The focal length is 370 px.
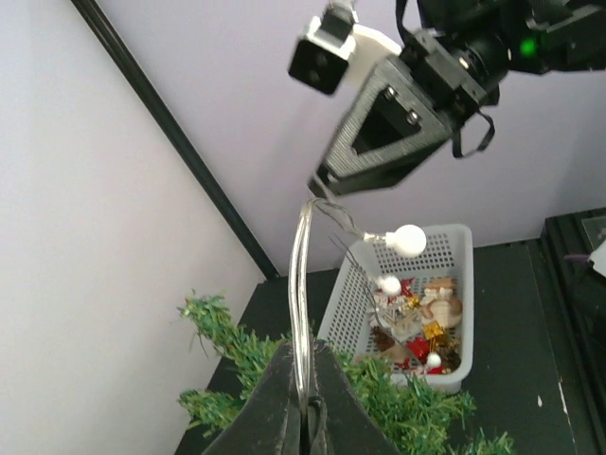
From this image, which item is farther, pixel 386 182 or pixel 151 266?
pixel 151 266

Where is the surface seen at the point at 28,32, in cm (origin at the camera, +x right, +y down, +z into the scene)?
(-49.4, -35.4, 65.8)

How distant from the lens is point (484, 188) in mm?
790

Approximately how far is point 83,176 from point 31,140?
0.099 metres

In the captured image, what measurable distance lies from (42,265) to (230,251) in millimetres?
473

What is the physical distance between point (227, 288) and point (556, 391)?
737 millimetres

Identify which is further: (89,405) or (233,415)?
(89,405)

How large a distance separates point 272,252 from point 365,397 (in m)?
0.814

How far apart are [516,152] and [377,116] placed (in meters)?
0.610

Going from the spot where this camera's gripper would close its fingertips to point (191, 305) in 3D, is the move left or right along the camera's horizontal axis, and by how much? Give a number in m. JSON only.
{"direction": "left", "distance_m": 0.068}

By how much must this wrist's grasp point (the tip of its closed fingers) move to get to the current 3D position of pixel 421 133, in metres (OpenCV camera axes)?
(0.071, -0.092, 0.129)

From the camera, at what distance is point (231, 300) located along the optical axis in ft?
3.271

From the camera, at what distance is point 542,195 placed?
0.766 meters

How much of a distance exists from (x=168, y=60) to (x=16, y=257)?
1.623 feet

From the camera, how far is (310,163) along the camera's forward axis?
2.861 feet

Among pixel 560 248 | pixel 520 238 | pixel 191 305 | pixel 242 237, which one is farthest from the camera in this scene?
pixel 242 237

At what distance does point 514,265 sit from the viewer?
0.743 m

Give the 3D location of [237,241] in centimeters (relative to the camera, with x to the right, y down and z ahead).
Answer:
(-19.0, 3.1, 105.3)

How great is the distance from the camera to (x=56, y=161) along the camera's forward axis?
0.662 metres

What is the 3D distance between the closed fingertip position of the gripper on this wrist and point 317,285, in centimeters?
88.7

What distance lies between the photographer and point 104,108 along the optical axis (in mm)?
763

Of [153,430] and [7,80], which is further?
[153,430]

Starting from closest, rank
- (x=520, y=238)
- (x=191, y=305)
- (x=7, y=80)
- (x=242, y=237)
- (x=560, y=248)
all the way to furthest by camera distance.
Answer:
(x=191, y=305)
(x=7, y=80)
(x=560, y=248)
(x=520, y=238)
(x=242, y=237)

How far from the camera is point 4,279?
1.850 feet

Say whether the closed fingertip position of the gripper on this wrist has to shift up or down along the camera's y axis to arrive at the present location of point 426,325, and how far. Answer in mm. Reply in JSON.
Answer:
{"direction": "down", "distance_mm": 141}

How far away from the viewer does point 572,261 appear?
68.2cm

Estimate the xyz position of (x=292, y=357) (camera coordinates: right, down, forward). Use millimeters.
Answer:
(-3, 27, 79)
